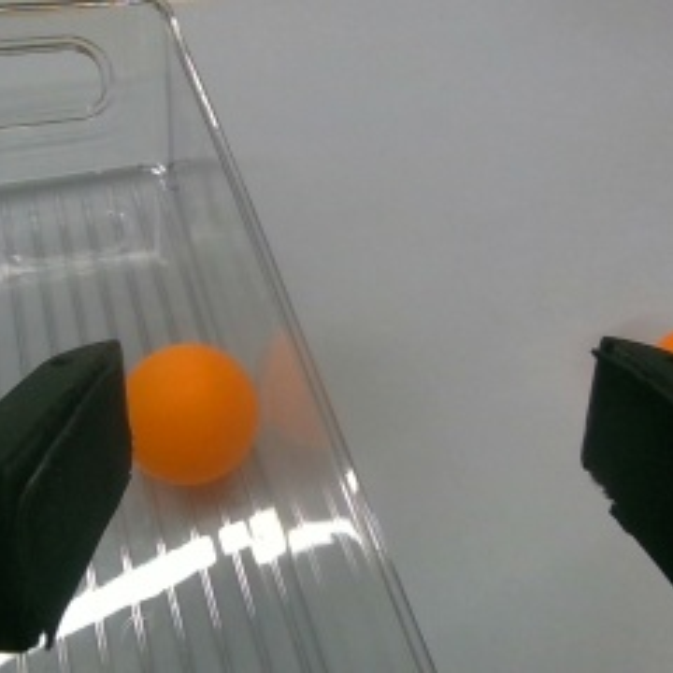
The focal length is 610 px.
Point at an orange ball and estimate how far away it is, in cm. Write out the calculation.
Pixel: (192, 393)
Opposite edges: (192, 346), (192, 483)
Size in the image = 483 - 346 = 137 px
Real size: about 3.8 cm
Distance = focal length * real size / size in the image = 610 * 3.8 / 137 = 16.9 cm
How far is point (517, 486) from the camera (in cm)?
20.3
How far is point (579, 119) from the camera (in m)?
0.314
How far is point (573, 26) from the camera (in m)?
0.358
